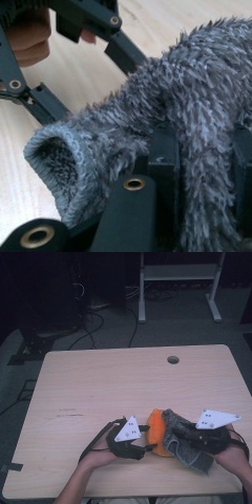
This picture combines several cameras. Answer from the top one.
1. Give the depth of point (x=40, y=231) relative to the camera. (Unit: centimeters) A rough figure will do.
6
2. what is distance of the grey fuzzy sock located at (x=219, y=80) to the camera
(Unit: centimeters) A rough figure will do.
8
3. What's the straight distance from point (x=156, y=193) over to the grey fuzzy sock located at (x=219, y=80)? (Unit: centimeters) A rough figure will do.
4
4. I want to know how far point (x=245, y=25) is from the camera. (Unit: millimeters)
86
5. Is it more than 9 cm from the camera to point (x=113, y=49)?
yes
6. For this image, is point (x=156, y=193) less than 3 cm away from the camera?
no
